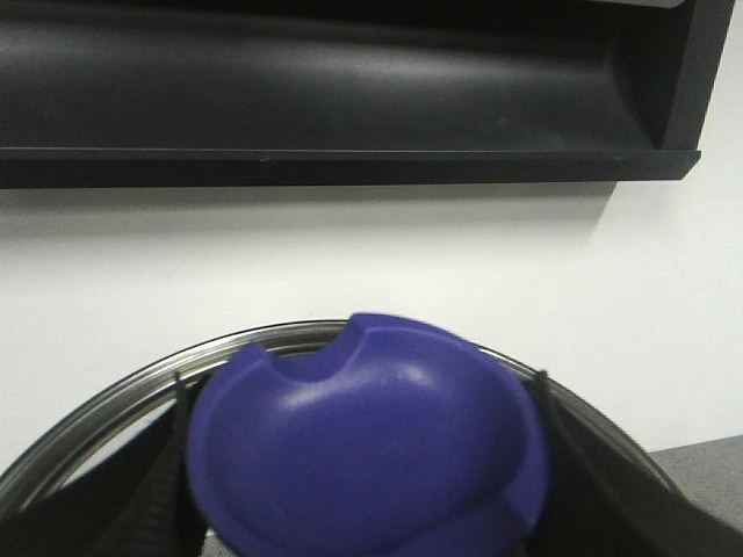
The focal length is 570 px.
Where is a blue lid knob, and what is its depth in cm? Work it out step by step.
Position in the image: (390, 443)
Edges: (189, 435), (545, 435)
Apparent size = 545 − 189 = 356 px
True size ≈ 5.6 cm
Depth = focal length × true size ÷ apparent size = 570 × 5.6 ÷ 356 = 9.0 cm
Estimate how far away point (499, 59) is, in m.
0.396
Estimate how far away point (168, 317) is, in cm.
40.5
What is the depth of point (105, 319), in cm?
39.3
